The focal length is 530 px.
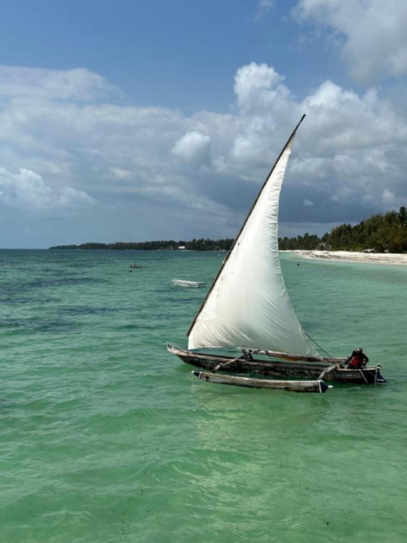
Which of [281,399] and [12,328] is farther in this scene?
[12,328]

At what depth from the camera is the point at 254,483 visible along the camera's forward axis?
14216 mm

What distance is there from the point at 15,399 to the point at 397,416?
51.2 ft

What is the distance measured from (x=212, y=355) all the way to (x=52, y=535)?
14.9 m

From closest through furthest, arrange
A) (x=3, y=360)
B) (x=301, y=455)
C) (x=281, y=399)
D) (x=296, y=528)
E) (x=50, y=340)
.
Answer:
(x=296, y=528) < (x=301, y=455) < (x=281, y=399) < (x=3, y=360) < (x=50, y=340)

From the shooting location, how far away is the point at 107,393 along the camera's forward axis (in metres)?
23.4

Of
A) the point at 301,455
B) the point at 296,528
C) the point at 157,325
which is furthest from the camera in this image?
the point at 157,325

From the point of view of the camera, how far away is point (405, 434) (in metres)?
17.6

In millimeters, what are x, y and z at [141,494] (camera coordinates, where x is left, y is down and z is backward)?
(1559, 5741, -13668)

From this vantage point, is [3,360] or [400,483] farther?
[3,360]

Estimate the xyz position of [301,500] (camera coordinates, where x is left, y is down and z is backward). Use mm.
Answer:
(-2468, 5783, -13084)

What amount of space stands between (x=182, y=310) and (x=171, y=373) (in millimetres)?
26372

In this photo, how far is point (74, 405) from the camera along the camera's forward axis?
2170cm

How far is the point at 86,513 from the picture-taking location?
1278 centimetres

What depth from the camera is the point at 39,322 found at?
45000 millimetres

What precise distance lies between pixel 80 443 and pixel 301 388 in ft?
31.6

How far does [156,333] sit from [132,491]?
25.7 m

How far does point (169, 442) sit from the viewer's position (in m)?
17.5

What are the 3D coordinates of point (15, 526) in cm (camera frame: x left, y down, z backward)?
(424, 584, -1239)

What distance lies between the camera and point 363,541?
1110 centimetres

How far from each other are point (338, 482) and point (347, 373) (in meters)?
9.89

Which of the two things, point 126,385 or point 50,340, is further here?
point 50,340

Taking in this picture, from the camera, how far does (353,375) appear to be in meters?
23.5
